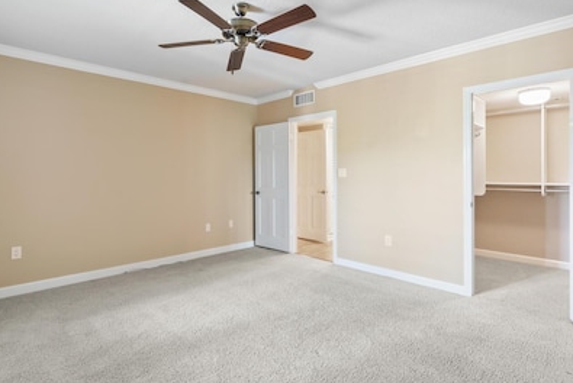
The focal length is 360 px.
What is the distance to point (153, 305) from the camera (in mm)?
3395

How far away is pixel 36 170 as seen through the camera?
12.2ft

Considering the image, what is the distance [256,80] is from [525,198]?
4107 millimetres

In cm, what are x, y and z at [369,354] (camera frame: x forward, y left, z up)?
(255, -56, -111)

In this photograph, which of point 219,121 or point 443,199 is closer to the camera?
point 443,199

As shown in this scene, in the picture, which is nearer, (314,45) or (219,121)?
(314,45)

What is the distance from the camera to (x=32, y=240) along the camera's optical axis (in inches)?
147

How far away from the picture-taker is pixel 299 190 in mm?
7138

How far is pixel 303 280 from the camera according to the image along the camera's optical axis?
166 inches

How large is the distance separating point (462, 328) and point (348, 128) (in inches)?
104

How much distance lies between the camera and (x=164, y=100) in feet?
15.6

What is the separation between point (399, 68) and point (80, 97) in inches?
145

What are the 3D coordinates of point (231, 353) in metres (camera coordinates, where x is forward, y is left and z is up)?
(2.54, 0.39, -1.11)

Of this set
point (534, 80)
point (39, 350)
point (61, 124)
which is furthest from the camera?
point (61, 124)

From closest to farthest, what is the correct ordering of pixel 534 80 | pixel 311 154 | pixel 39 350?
pixel 39 350 → pixel 534 80 → pixel 311 154

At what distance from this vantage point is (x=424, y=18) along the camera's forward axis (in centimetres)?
294

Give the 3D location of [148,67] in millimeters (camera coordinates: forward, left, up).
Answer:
(4160, 1644, 1480)

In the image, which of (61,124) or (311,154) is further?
(311,154)

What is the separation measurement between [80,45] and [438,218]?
4084 millimetres

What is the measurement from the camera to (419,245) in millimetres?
4106

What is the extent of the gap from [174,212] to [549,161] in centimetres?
513

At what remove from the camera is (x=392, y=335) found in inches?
112

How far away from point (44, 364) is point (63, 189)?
216cm
